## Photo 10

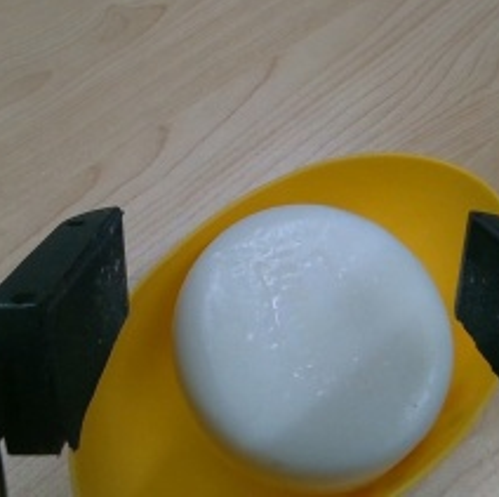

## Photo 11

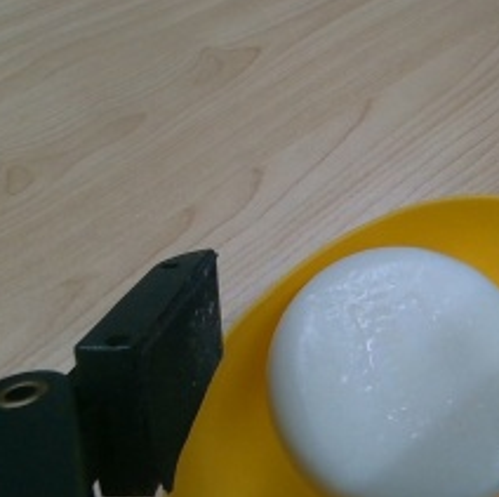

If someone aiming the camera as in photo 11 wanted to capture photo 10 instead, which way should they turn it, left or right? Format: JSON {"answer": "right"}
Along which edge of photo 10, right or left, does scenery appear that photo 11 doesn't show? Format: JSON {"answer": "right"}
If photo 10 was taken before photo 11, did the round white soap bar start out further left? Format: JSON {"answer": "yes"}
